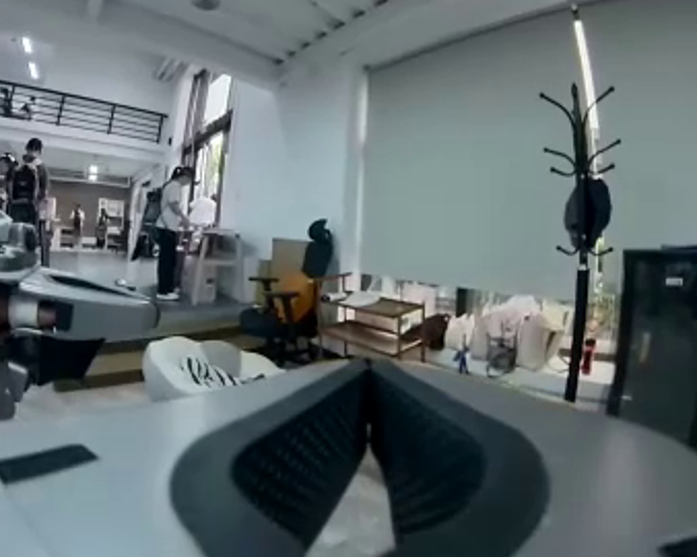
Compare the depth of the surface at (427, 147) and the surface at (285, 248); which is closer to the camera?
the surface at (427, 147)

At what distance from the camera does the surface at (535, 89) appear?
4.9 ft

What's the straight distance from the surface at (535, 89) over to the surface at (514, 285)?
4.1 ft

